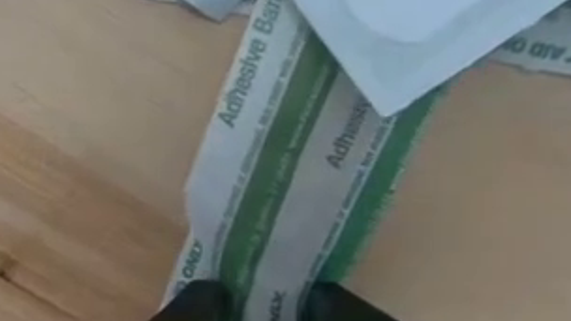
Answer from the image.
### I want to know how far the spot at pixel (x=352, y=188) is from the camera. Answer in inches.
About 3.5in

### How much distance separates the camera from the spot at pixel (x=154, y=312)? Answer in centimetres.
About 8.9cm

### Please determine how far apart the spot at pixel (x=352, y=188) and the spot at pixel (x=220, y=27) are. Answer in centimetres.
About 2.9cm

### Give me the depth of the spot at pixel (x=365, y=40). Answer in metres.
About 0.082m

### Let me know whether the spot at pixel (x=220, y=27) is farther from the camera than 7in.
No

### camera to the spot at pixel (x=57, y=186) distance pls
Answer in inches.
About 3.3in

